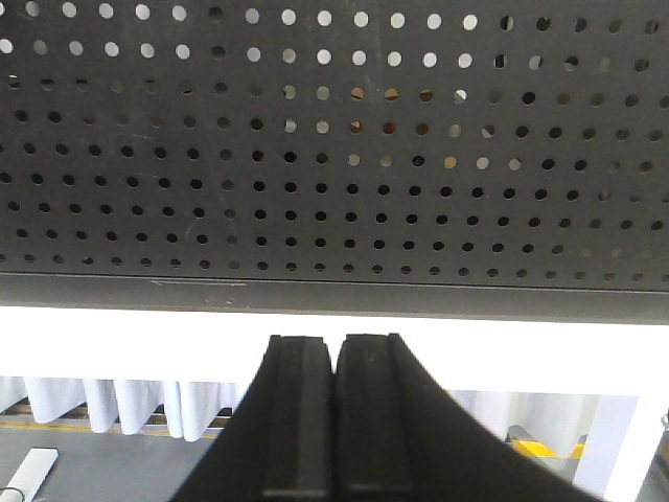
Seen from the camera, which is farther off, the surface at x=457, y=255 or the surface at x=416, y=418? the surface at x=457, y=255
Seen from the camera, which is farther off, the surface at x=48, y=366 or the surface at x=363, y=113? the surface at x=48, y=366
Seen from the camera, which is farther off, the surface at x=180, y=365 or the surface at x=73, y=93? the surface at x=180, y=365
In this photo, does the surface at x=47, y=49 lie less than 11 centimeters from the point the shot was taken from? nope
Give me the direct distance from the surface at x=180, y=365 to the surface at x=416, y=418. 23.8 centimeters
Give me the direct distance from the surface at x=48, y=366 to the surface at x=363, y=113. 22.1 centimeters
